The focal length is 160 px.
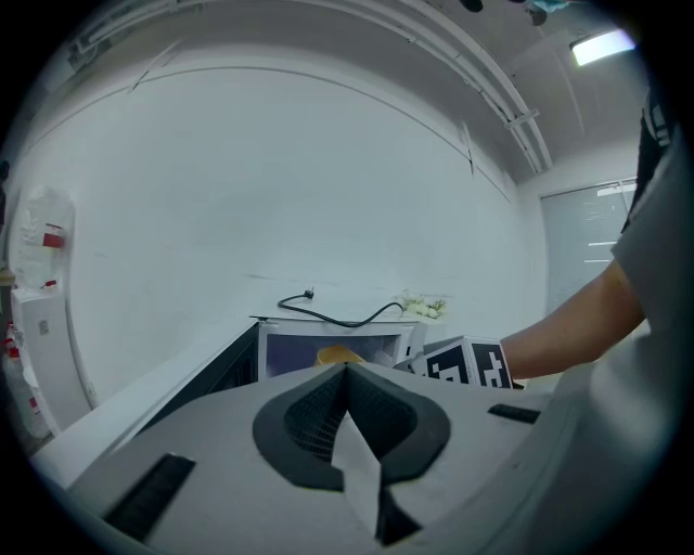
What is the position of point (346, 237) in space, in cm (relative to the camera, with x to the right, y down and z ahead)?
(-0.5, -16.4, 66.0)

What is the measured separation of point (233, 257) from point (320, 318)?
1.457 ft

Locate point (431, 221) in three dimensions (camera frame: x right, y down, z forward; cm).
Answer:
(46.7, -31.6, 83.5)

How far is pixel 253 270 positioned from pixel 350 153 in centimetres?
68.3

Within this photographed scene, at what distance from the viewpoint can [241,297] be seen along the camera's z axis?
0.523 metres

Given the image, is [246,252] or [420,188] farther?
[420,188]

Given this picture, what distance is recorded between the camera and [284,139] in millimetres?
565

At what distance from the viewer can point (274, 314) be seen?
0.906 ft

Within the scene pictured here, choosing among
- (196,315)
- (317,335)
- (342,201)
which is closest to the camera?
(317,335)

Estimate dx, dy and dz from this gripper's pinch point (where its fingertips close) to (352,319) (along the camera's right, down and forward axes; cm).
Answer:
(0.3, 3.4, 22.5)

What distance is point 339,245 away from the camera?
650mm

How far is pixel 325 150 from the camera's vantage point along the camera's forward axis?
629 mm

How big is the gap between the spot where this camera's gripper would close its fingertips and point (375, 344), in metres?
0.389

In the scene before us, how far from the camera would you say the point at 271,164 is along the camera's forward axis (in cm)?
55.2

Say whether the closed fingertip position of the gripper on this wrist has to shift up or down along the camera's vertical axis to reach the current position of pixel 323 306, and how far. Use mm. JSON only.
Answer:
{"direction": "down", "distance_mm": 57}

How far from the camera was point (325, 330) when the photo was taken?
29.6 centimetres

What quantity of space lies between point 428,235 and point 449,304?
1.410 ft

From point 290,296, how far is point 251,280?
0.503 ft

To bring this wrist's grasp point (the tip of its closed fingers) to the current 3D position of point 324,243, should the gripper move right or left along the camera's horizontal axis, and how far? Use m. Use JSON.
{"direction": "left", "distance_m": 0.098}

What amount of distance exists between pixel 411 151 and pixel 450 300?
0.943 m

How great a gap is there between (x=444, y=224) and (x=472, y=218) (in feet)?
1.268

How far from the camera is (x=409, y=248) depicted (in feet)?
2.540

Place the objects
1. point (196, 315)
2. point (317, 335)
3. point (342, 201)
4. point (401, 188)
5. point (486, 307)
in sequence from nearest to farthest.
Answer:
1. point (317, 335)
2. point (196, 315)
3. point (342, 201)
4. point (401, 188)
5. point (486, 307)

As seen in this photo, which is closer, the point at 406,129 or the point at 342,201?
the point at 342,201

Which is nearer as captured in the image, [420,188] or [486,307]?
[420,188]

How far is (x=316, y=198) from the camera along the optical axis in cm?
61.7

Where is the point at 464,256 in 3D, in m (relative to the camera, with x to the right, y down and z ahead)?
(0.777, -0.143, 0.950)
